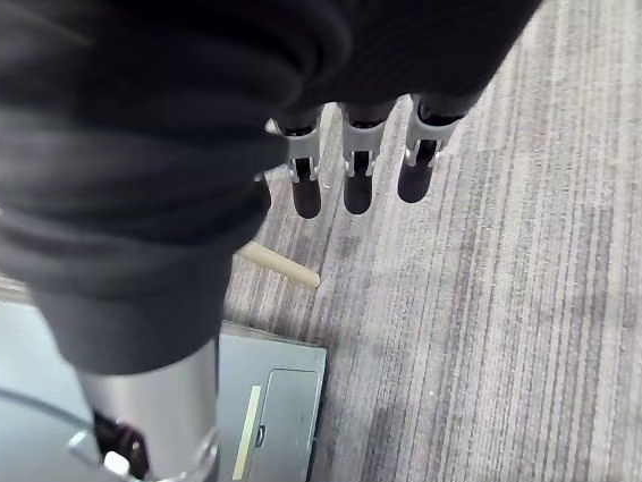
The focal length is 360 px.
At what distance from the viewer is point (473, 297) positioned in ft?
1.626

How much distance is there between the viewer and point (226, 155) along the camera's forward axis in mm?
56

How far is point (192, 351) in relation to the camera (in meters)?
0.069

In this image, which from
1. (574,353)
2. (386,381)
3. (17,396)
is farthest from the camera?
(386,381)

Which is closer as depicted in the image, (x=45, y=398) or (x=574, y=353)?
(x=45, y=398)

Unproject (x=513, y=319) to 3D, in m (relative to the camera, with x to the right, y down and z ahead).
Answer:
(0.242, 0.100, 0.466)

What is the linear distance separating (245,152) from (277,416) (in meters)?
0.437

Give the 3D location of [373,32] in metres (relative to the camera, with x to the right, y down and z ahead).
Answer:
(0.009, -0.036, 0.065)

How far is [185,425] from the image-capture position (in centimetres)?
7.6

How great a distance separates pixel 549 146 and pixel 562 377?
0.302m

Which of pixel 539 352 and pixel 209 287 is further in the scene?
pixel 539 352

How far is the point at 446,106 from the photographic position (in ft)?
0.374

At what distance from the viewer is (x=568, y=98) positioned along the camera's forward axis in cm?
52.9

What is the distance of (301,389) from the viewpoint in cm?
46.9

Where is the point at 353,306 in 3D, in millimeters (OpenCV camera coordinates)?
(51, 105, 565)

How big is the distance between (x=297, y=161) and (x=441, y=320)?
0.411 meters

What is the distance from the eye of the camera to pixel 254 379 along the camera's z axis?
0.406 m

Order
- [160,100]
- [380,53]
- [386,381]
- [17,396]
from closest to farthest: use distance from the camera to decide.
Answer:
[160,100] < [380,53] < [17,396] < [386,381]

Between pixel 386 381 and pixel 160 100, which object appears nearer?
pixel 160 100

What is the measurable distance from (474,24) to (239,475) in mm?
439

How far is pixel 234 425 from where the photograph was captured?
0.374 meters

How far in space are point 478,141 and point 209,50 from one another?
1.970ft

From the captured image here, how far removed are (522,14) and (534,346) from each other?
1.530 feet
